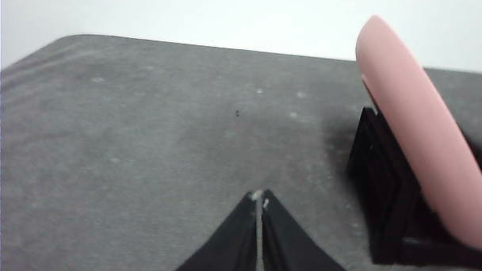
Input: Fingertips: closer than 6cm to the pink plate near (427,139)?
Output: no
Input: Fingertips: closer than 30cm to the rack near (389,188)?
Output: yes
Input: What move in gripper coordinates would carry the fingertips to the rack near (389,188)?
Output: 9.8cm to the right; 7.6cm down; 13.3cm forward
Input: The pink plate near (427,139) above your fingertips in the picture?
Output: yes
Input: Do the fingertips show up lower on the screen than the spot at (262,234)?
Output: no
